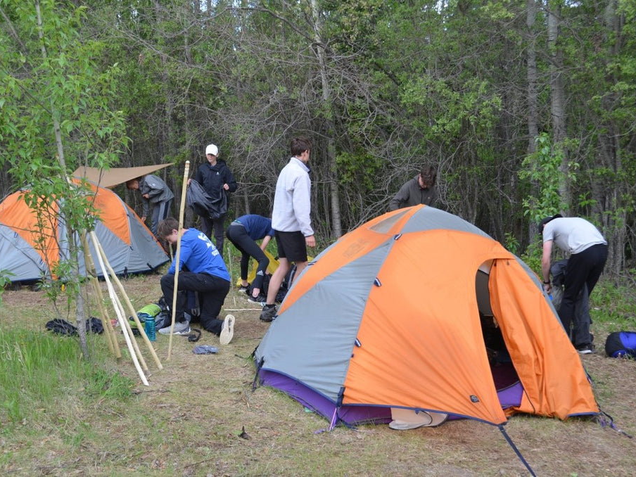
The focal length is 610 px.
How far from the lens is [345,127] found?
9.53 meters

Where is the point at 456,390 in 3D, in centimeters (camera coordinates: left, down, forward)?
(-88, 96, 391)

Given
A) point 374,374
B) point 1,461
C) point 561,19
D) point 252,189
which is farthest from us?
point 252,189

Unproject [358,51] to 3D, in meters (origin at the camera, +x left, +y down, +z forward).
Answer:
(-0.59, -2.75, 9.04)

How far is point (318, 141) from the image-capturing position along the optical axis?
9962 millimetres

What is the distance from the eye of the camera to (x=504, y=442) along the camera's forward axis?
377 cm

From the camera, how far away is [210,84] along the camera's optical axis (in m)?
10.5

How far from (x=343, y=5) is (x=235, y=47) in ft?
6.12

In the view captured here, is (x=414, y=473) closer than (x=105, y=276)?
Yes

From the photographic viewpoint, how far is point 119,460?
11.4ft

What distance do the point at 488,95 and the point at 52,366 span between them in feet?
22.0

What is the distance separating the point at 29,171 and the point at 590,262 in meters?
4.52

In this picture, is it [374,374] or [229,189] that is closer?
[374,374]

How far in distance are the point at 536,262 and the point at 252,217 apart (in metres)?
3.56

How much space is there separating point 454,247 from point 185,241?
2580 millimetres

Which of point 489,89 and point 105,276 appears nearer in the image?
point 105,276

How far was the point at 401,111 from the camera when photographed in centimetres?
914

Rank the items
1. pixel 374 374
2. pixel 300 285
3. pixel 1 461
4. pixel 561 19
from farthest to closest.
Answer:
pixel 561 19
pixel 300 285
pixel 374 374
pixel 1 461

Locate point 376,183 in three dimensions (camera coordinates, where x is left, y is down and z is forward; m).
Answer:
(-0.94, -0.87, 9.84)

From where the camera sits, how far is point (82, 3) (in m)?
12.0

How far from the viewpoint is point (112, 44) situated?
1093cm

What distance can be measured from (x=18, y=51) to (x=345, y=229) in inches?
266

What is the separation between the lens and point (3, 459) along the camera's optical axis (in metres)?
3.40
